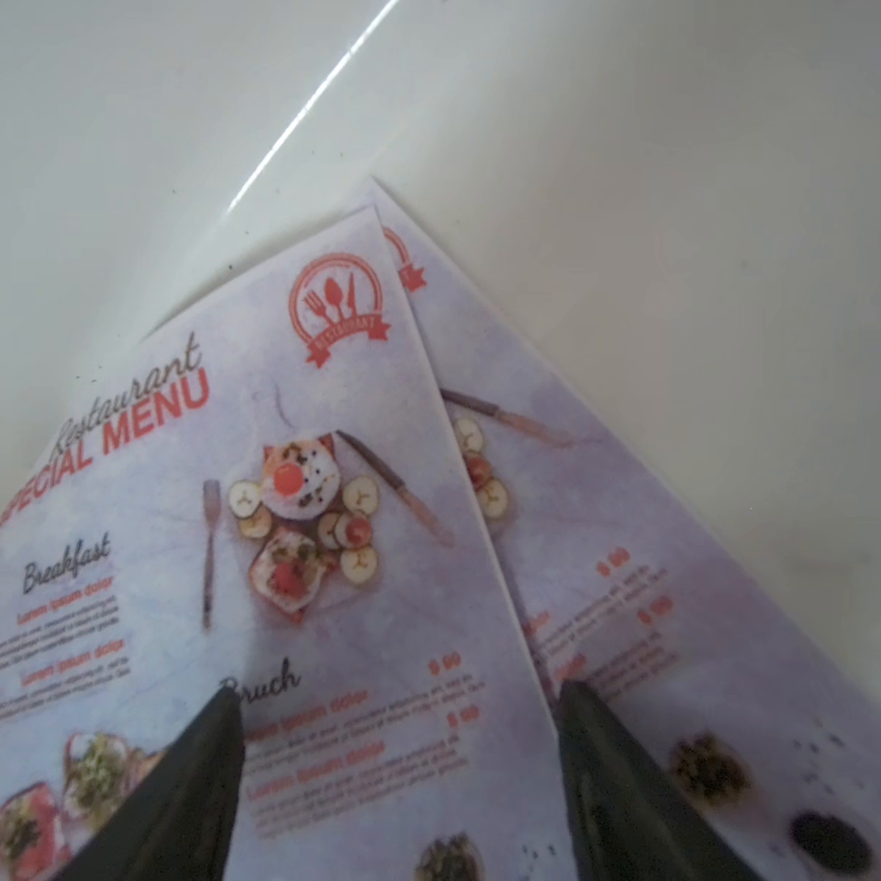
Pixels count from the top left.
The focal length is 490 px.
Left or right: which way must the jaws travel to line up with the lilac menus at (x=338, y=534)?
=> left
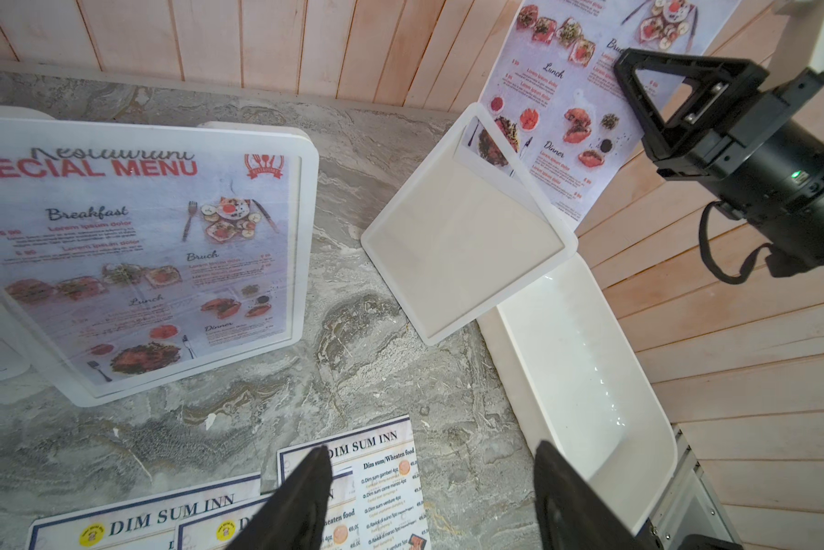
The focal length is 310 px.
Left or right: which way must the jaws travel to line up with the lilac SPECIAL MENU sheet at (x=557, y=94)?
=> right
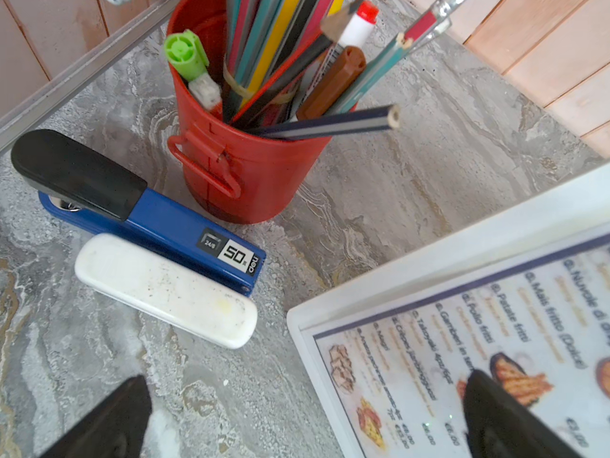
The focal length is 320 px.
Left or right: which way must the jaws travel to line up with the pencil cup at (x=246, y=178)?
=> left
